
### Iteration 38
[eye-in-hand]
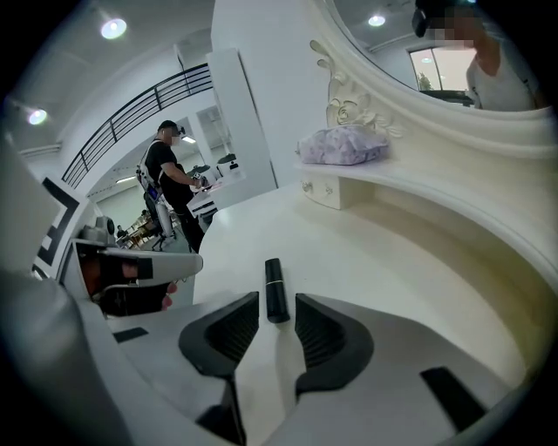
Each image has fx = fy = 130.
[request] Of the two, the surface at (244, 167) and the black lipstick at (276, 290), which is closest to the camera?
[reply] The black lipstick at (276, 290).
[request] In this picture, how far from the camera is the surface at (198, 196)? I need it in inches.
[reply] About 49.2 inches.
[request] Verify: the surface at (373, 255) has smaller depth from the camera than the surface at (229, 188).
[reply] Yes.
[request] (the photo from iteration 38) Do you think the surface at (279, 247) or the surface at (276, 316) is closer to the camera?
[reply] The surface at (276, 316).

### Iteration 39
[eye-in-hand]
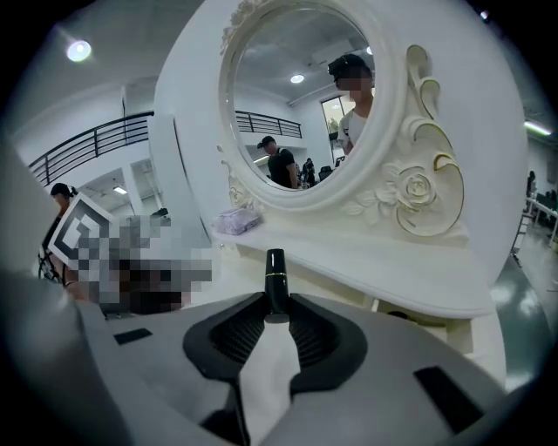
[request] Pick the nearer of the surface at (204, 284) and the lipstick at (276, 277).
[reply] The lipstick at (276, 277).
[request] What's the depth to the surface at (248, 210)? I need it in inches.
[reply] About 16.6 inches.
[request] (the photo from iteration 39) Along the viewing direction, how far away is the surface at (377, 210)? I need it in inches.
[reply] About 7.9 inches.

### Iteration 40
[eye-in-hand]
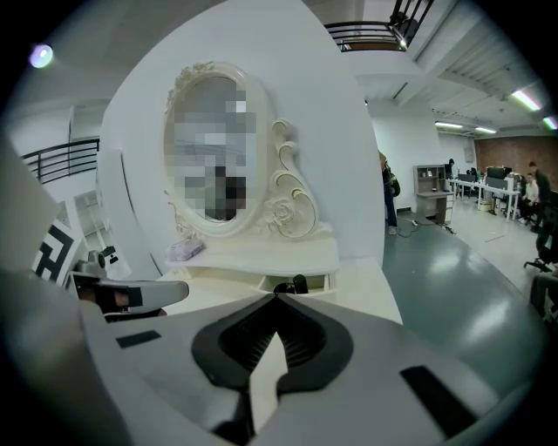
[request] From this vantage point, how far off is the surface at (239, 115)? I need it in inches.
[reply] About 12.8 inches.
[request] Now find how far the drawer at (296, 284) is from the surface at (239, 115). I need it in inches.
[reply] About 19.2 inches.
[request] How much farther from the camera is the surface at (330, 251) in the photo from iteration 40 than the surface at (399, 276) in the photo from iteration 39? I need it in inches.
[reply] 6.1 inches.
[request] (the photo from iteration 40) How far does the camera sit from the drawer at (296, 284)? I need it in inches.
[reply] About 9.1 inches.
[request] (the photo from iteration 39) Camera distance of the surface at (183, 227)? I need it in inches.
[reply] About 41.5 inches.
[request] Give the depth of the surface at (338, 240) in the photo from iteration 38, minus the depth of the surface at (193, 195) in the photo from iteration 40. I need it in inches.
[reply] -12.4 inches.
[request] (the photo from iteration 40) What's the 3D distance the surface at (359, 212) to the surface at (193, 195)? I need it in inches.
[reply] About 24.3 inches.
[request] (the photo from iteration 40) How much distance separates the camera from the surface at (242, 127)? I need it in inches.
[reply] About 13.3 inches.
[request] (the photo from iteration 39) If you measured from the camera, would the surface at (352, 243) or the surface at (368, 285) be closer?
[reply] The surface at (368, 285).
